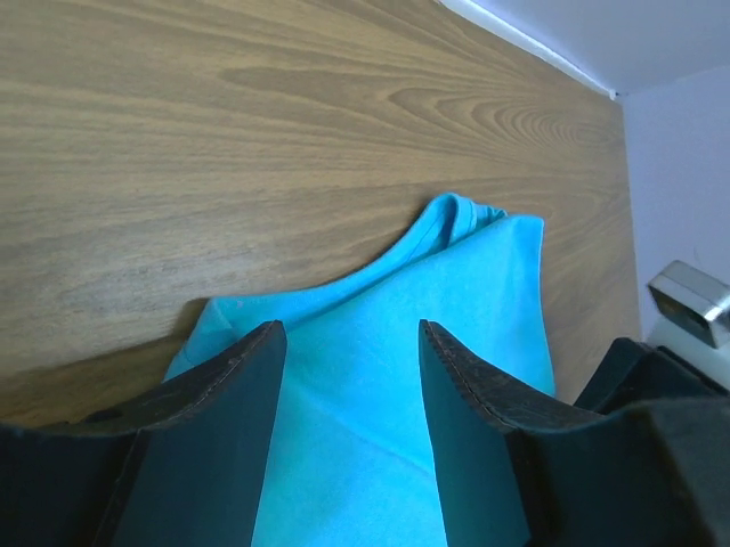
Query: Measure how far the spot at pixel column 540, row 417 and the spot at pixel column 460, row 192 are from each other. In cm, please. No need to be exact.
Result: 23 centimeters.
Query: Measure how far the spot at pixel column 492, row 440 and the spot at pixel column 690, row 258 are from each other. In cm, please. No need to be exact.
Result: 76 centimeters.
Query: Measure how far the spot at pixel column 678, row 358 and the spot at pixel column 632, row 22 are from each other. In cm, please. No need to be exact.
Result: 31 centimeters.
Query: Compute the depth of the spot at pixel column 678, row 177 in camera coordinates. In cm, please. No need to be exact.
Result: 66 centimeters.
